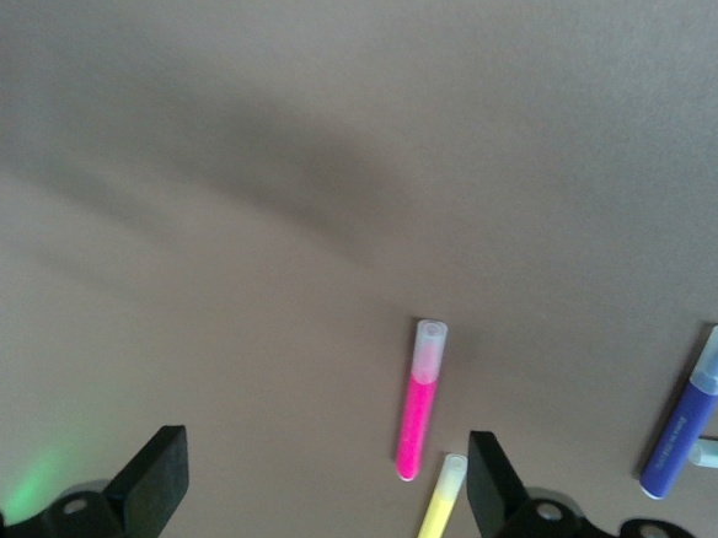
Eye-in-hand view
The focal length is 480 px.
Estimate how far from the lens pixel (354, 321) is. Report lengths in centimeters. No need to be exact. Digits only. 26
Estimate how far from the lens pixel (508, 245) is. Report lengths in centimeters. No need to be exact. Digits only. 23
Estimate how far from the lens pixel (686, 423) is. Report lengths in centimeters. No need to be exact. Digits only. 25
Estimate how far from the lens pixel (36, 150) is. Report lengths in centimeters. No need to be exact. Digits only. 23
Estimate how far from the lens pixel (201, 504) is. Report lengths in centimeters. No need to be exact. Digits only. 40
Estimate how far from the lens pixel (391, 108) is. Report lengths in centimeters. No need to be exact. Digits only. 20
